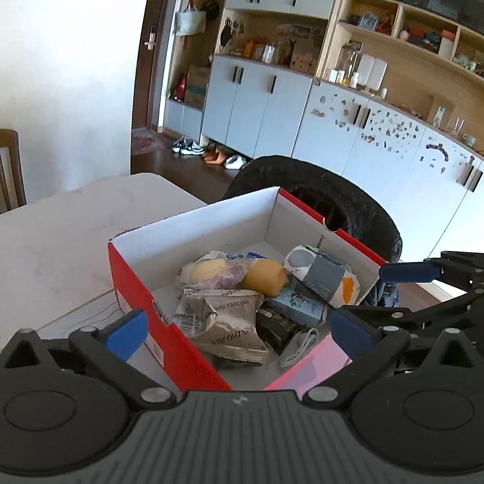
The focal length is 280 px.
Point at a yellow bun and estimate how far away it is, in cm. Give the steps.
Pixel: (266, 281)
Edge pixels: (247, 270), (285, 283)
Size in pixels = √((285 − 247)² + (283 − 270)²) = 40 px
True size ≈ 5.2 cm
Distance = focal length × true size / size in pixels = 280 × 5.2 / 40 = 36.4 cm
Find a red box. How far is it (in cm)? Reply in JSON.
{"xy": [136, 282], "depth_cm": 24.1}
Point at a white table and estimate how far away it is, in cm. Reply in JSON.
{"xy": [34, 248], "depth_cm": 36.8}
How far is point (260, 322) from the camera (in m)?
0.327
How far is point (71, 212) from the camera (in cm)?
45.6
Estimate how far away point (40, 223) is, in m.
0.413
